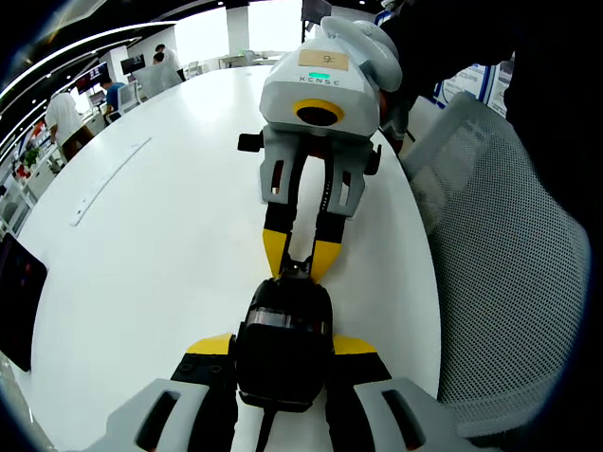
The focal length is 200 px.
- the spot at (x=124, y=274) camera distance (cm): 16.8
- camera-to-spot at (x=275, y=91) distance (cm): 8.2
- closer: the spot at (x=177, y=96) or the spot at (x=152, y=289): spot at (x=152, y=289)
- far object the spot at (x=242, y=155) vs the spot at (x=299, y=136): spot at (x=242, y=155)
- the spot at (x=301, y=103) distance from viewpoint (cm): 8.8
